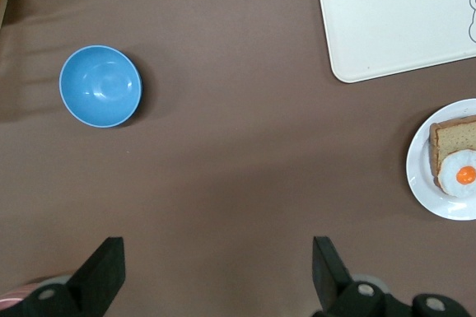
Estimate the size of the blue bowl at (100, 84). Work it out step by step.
Real size ≈ 13.6 cm
Opposite edges: (100, 45), (100, 127)
Apparent size = 127 - 45 = 82 px
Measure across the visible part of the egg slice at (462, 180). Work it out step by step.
Real size ≈ 8.9 cm
Opposite edges: (458, 197), (471, 150)
Apparent size = √((471 - 458)² + (197 - 150)²) = 49 px
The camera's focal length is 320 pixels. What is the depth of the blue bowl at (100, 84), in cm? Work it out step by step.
Distance = focal length × real size / apparent size = 320 × 13.6 / 82 = 53.1 cm
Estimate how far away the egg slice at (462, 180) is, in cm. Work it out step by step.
Distance = focal length × real size / apparent size = 320 × 8.9 / 49 = 58.1 cm
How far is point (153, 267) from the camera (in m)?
0.63
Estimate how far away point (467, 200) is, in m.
0.59
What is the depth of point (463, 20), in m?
0.54
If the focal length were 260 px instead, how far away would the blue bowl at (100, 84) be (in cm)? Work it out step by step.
Distance = focal length × real size / apparent size = 260 × 13.6 / 82 = 43.1 cm
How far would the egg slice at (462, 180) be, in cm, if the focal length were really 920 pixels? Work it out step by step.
Distance = focal length × real size / apparent size = 920 × 8.9 / 49 = 167.1 cm
